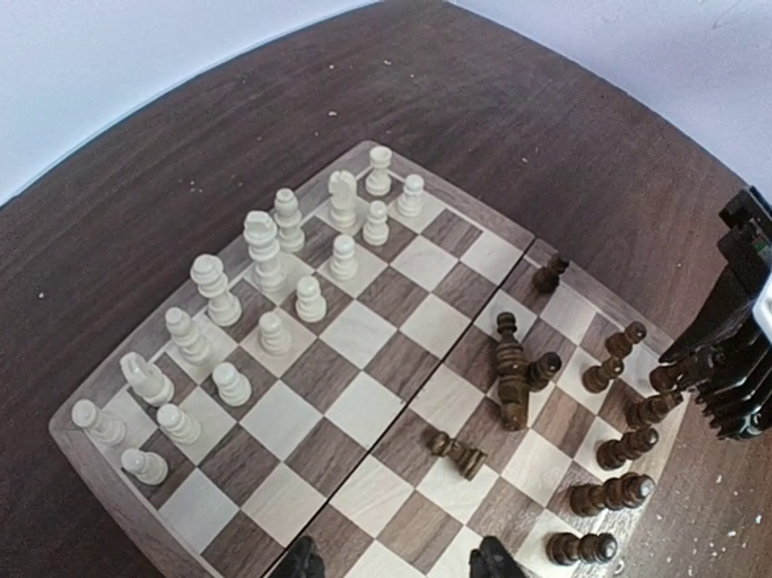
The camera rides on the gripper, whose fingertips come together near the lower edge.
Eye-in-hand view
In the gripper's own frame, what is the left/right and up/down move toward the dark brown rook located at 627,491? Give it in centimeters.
The gripper should go 9.7 cm right and 4.3 cm down.

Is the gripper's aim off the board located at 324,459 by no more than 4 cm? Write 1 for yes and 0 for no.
0

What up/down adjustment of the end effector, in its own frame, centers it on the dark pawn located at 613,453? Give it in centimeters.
The up/down move of the end effector in its own frame that lines it up with the dark pawn located at 613,453 is 5.7 cm down.

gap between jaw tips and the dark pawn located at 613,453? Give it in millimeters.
About 158 mm.

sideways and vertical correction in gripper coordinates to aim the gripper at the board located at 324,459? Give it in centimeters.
The alignment correction needed for the board located at 324,459 in the tool frame is 3.5 cm left and 5.3 cm down.

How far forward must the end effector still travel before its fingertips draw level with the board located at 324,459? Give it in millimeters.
Estimated 95 mm.

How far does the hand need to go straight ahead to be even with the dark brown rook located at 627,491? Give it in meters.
Still 0.056 m.

